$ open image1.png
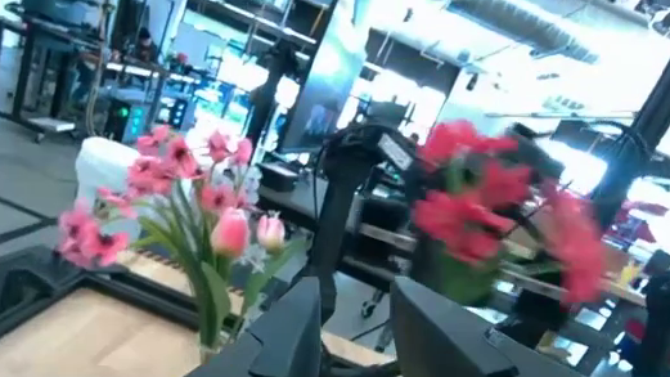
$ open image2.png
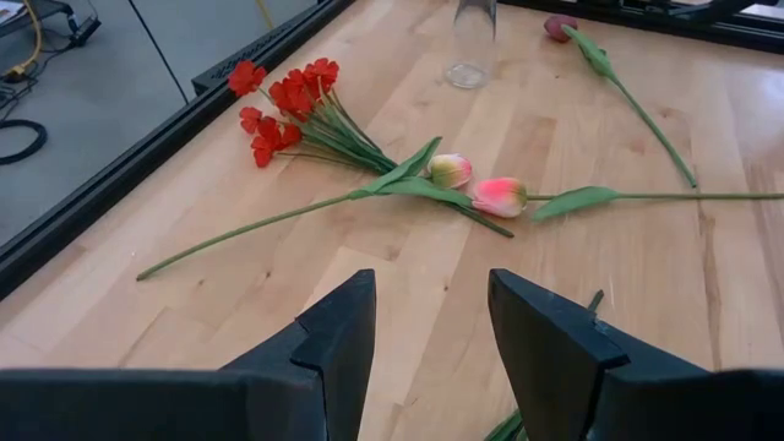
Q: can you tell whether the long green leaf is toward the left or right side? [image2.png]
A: right
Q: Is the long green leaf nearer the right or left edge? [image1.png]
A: left
